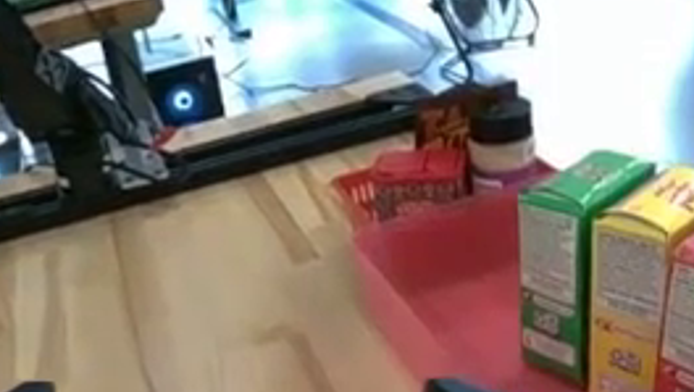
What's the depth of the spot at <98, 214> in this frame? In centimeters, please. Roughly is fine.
Depth: 87 cm.
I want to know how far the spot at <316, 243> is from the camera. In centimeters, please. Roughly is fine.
The spot at <316, 243> sits about 75 cm away.
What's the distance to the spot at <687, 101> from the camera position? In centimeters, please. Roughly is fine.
296 cm, roughly.
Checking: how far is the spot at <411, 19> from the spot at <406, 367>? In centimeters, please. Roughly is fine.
About 343 cm apart.
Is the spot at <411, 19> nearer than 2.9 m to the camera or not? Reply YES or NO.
NO.
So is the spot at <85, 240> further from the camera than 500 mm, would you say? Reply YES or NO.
YES.
